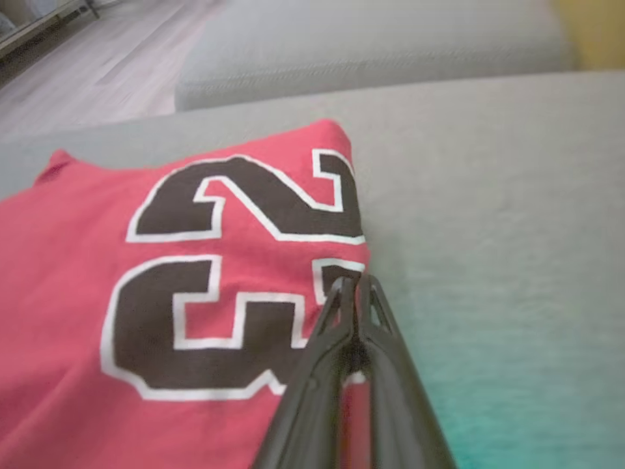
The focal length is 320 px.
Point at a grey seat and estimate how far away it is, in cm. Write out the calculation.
Location: (280, 47)
Endpoints: (188, 57), (557, 19)
Span in the image = sqrt((557 - 188)**2 + (57 - 19)**2) = 371 px
Actual span ~ 48.8 cm
Distance = focal length * actual span / span in the image = 320 * 48.8 / 371 = 42.1 cm
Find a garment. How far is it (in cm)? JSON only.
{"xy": [133, 282], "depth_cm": 8.8}
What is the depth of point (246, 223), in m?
0.098
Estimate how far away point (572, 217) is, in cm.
14.9
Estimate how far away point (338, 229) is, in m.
0.103
